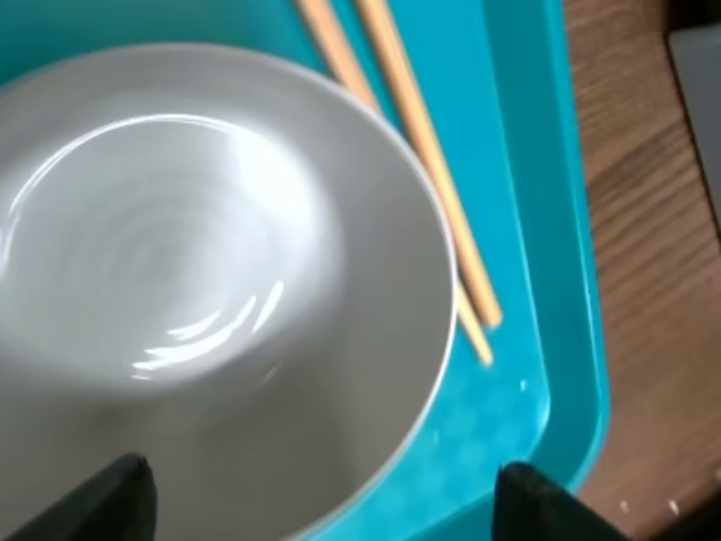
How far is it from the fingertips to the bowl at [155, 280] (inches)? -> Around 3.3 inches.
